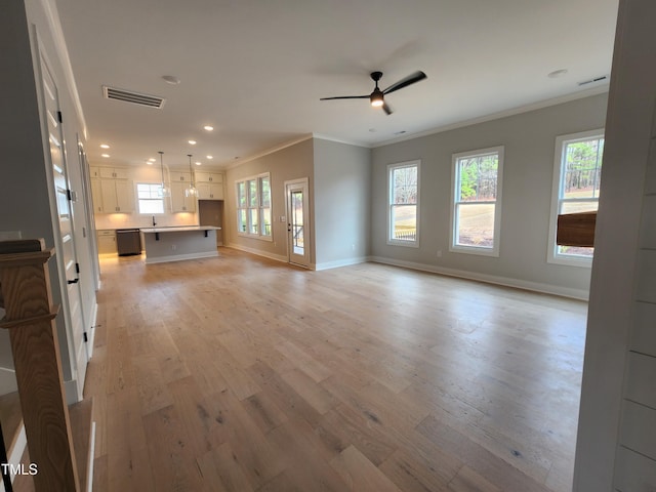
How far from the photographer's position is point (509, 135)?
4750 millimetres

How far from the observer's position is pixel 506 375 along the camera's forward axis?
2.30 m

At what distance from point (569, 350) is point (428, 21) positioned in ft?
10.7

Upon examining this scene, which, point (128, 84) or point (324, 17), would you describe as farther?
point (128, 84)

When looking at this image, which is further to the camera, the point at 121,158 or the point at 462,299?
the point at 121,158

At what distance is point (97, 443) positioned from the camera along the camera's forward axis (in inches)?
65.9

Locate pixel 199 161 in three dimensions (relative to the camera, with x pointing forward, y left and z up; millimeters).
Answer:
(8953, 4038, 2655)

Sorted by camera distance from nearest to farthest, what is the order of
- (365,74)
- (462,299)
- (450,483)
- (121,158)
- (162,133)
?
(450,483) → (365,74) → (462,299) → (162,133) → (121,158)

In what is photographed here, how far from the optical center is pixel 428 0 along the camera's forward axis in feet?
7.29

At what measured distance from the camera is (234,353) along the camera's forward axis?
2.70m

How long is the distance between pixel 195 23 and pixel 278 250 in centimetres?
550

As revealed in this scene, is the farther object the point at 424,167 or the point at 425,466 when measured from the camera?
the point at 424,167

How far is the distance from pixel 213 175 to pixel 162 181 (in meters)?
1.64

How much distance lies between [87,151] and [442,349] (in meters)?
8.88

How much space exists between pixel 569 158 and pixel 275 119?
4.64 metres

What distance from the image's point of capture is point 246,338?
3.00m

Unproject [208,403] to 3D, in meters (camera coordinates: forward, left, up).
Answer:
(2.02, 0.84, -1.11)

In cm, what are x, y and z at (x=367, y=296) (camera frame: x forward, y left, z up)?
(435, -60, -77)

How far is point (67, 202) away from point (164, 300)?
2.21 metres

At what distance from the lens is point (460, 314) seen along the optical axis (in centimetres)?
361

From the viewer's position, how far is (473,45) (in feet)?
9.27

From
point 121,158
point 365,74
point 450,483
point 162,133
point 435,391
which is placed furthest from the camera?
point 121,158

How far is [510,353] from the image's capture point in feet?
8.69
